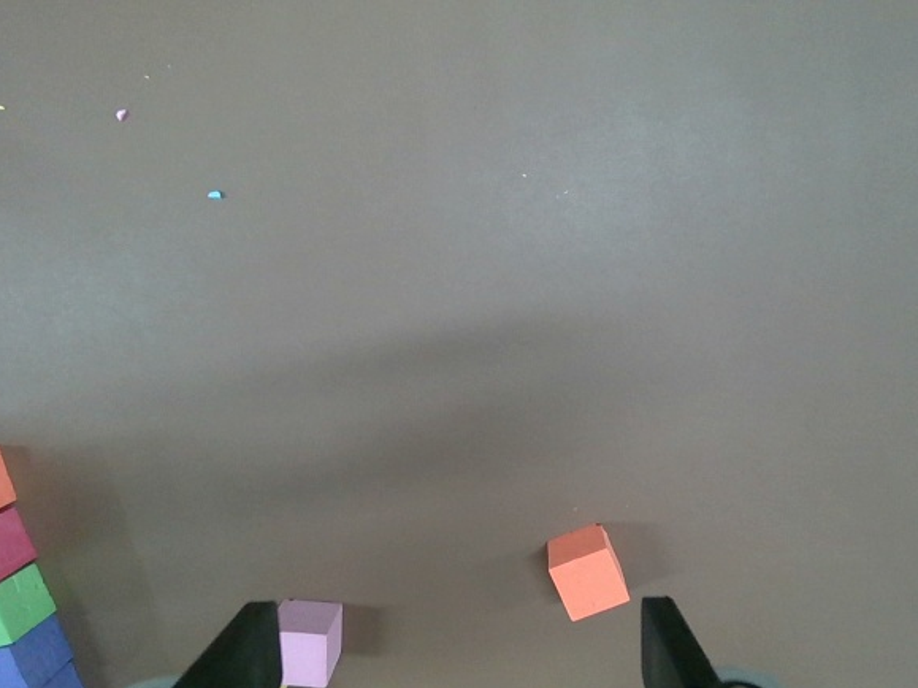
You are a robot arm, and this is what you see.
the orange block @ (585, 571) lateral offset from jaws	Right: 9.2 centimetres.
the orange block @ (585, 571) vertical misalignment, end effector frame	Down: 16.5 centimetres.
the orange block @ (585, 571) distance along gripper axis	39.5 centimetres.
